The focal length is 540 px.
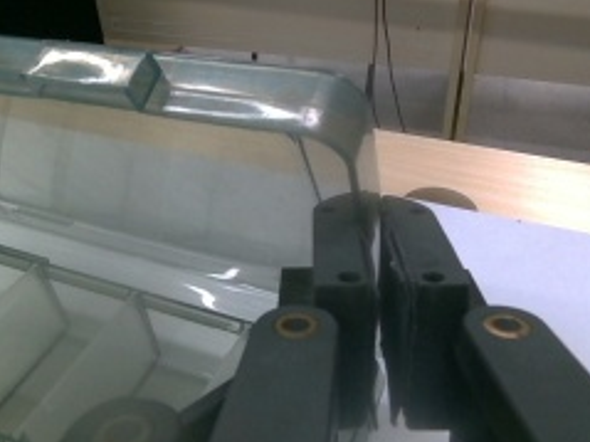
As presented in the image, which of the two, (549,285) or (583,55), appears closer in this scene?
(549,285)

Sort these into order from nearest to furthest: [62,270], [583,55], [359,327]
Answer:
[359,327] → [62,270] → [583,55]

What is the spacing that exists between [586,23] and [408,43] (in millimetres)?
418

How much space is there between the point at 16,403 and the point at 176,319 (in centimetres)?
7.8

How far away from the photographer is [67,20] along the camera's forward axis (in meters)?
1.200

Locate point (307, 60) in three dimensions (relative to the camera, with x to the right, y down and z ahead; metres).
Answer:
(0.036, -0.448, 1.485)

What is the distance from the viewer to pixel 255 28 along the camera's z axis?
147.5cm

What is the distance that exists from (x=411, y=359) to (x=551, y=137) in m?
1.697

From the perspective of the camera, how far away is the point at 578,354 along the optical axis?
22.3cm

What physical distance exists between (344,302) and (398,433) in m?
0.149

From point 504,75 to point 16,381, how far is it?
1370 millimetres

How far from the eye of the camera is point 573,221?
0.320m

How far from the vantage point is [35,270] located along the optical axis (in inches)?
8.77

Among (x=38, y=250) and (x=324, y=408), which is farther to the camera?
(x=38, y=250)

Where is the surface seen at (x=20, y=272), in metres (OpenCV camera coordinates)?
(-0.116, 0.022, 0.234)

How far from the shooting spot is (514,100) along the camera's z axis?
1.673 m

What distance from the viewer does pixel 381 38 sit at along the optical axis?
1.374 m

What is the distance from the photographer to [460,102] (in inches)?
56.23

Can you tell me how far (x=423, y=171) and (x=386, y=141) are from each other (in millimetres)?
46

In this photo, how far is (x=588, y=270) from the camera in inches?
10.20

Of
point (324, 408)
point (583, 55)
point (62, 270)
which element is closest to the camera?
point (324, 408)

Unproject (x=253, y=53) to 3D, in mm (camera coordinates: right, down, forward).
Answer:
(-118, -480, 1527)

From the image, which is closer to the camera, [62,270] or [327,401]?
[327,401]
